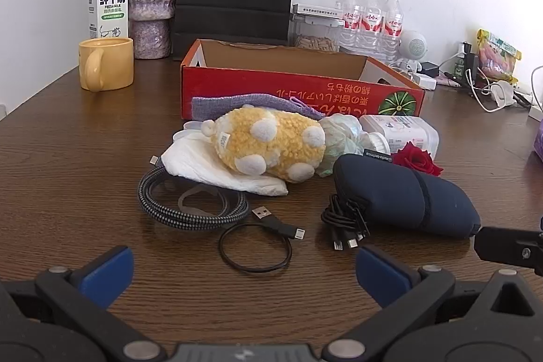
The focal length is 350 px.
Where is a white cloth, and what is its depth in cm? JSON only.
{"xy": [191, 156], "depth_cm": 27.4}
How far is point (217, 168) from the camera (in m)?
0.279
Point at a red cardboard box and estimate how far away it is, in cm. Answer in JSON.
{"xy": [334, 82], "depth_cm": 41.5}
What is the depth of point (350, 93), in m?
0.424
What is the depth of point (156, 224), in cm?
25.8
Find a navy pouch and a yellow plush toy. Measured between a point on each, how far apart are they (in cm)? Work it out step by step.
Navy pouch: pixel (391, 195), depth ≈ 24.6 cm
Yellow plush toy: pixel (256, 142), depth ≈ 27.3 cm
Gap in the image plane ≈ 10.9 cm
Depth gap = 27.3 − 24.6 = 2.7 cm
Total distance = √(gap in the image plane² + depth gap²) = √(10.9² + 2.7²) = 11.2 cm
